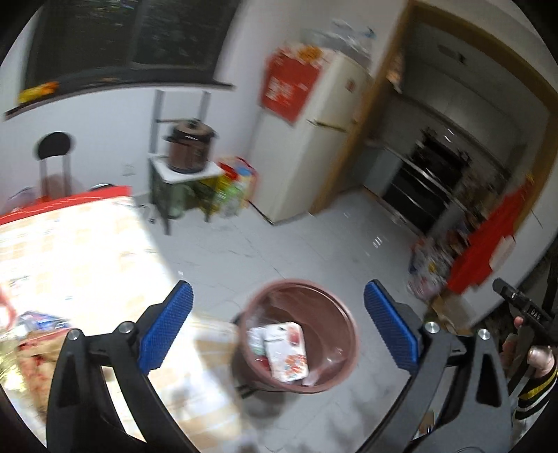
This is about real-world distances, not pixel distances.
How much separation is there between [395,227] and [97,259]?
2950 mm

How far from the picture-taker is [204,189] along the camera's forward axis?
1.477 metres

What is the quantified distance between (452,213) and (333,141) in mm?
1995

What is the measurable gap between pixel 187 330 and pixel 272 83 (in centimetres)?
157.8

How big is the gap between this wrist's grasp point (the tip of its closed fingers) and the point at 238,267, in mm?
1237

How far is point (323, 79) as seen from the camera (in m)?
1.062

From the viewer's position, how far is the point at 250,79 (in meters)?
1.336

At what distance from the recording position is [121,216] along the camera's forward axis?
15.19 inches

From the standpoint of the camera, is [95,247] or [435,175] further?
[435,175]

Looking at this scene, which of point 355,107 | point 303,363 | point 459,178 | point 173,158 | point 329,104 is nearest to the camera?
point 303,363

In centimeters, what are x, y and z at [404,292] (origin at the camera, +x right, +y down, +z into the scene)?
(112.8, 62.1, 163.2)

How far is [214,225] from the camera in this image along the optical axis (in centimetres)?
151.6

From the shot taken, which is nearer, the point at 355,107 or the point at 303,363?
the point at 303,363

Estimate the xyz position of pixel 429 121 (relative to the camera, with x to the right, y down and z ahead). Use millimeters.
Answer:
(2270, -1539, 2378)

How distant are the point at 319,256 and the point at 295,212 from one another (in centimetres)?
44.3

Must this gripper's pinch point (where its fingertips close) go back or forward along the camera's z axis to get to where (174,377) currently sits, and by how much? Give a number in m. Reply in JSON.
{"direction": "forward", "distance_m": 0.070}

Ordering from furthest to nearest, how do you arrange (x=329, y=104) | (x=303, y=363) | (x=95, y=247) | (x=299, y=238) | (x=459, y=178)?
(x=459, y=178) → (x=299, y=238) → (x=329, y=104) → (x=303, y=363) → (x=95, y=247)

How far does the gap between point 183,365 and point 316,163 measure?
1.529 meters

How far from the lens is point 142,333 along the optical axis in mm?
64

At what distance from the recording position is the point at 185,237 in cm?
133.8

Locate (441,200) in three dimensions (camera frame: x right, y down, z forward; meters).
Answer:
(2.173, -0.301, 2.264)

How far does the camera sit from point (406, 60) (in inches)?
81.79

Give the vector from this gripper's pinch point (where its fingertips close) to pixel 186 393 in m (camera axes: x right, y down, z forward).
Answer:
(-0.117, 0.180, 0.058)

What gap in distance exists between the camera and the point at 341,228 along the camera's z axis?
2.061m

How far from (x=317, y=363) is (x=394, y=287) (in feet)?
4.897

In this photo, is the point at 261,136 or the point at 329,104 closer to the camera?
the point at 329,104

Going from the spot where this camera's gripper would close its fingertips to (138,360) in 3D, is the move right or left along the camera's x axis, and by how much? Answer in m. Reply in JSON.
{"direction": "left", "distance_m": 0.049}
